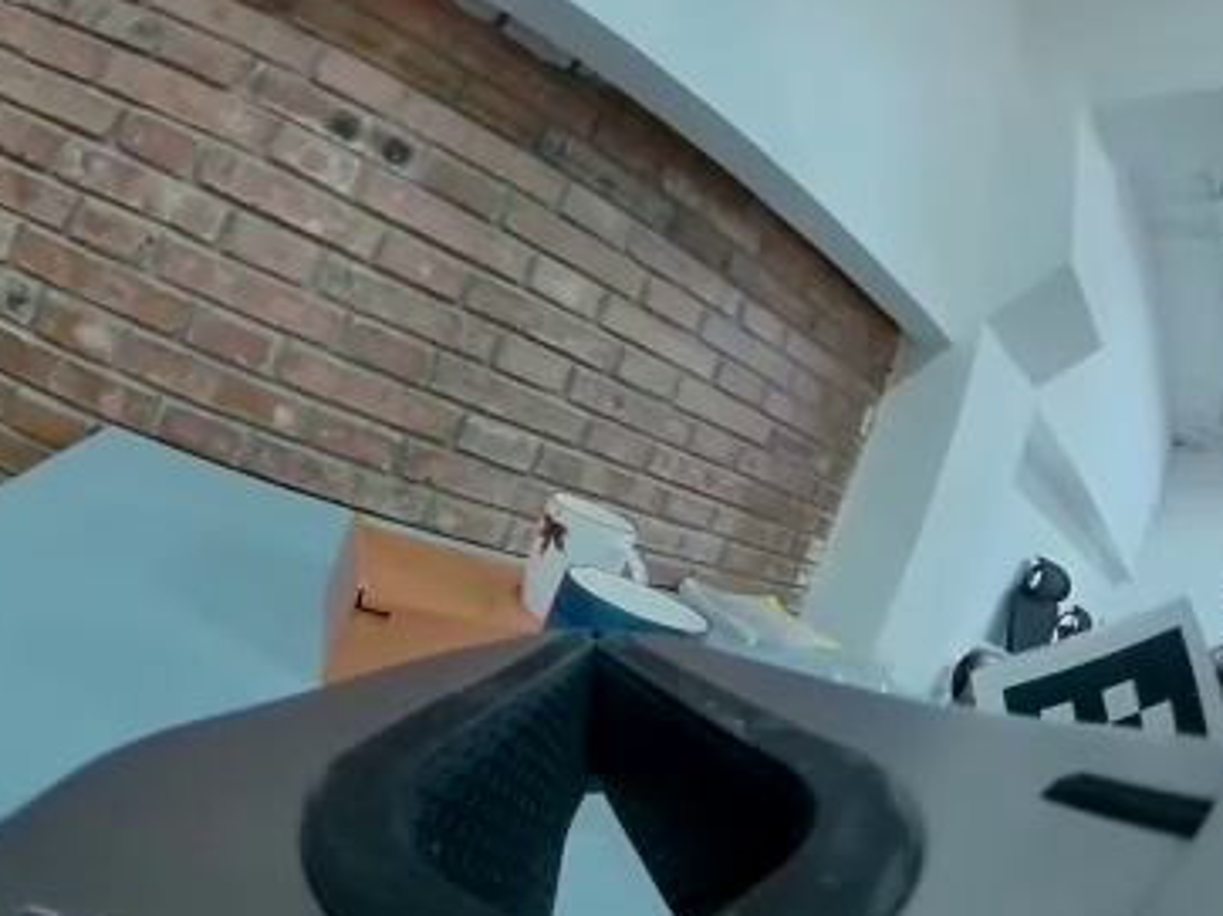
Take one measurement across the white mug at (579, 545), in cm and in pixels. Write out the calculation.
Actual span: about 9.0 cm
Edges: (524, 566), (635, 525)
Apparent span = sqrt((635 - 524)^2 + (566 - 525)^2) = 118 px
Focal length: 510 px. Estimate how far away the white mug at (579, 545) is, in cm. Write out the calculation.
Depth = focal length * actual span / apparent span = 510 * 9.0 / 118 = 38.9 cm
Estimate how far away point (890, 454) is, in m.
0.97
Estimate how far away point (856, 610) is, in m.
0.90
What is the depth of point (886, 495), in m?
0.94
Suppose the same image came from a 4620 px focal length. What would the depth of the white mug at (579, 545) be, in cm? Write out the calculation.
Depth = focal length * actual span / apparent span = 4620 * 9.0 / 118 = 352.4 cm
